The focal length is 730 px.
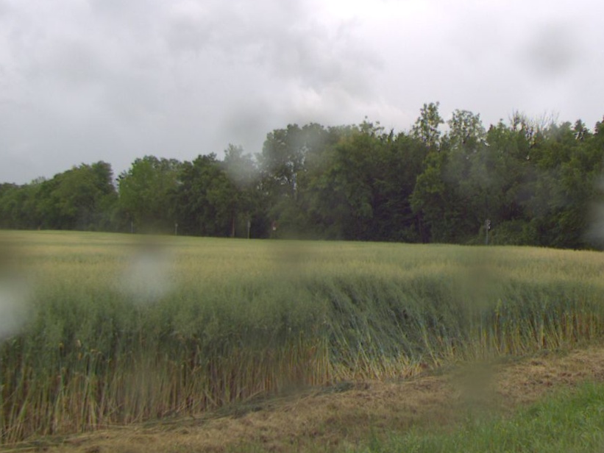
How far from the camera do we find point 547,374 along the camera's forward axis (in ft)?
28.0

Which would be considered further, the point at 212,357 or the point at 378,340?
the point at 378,340

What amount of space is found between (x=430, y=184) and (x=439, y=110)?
36.1 ft

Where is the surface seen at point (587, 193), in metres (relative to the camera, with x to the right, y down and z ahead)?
(21.99, -2.45, 55.59)

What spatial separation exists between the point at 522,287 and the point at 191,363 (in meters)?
5.84

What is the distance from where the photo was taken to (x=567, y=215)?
56.4m

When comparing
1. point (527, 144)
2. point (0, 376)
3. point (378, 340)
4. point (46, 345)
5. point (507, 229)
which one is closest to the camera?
point (46, 345)

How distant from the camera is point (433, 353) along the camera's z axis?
30.7 ft

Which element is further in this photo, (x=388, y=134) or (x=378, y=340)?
(x=388, y=134)

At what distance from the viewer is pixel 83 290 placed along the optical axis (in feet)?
24.2

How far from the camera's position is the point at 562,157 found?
6396cm

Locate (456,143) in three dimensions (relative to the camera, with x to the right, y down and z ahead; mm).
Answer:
(15905, -8178, 74615)

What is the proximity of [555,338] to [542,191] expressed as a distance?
54.5 metres

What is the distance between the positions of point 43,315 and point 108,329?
0.63m

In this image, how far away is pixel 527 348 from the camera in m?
9.82

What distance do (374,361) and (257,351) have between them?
1.89 meters

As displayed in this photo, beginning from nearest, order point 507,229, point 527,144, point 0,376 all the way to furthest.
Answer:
point 0,376, point 507,229, point 527,144

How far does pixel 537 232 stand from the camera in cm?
6111

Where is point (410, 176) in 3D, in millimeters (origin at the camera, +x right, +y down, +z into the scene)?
(11606, -5109, 77018)

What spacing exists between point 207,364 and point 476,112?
70026 millimetres

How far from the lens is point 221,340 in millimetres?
7225

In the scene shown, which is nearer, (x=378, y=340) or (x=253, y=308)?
(x=253, y=308)

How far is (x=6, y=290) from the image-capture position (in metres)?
7.18
